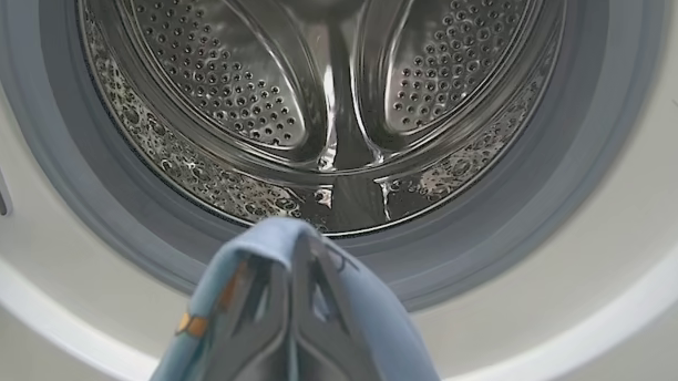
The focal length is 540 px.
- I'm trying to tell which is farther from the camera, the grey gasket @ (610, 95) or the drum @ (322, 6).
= drum
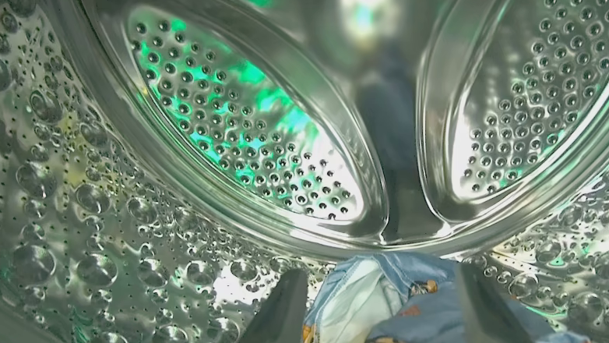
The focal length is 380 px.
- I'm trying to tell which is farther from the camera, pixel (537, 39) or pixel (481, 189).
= pixel (481, 189)
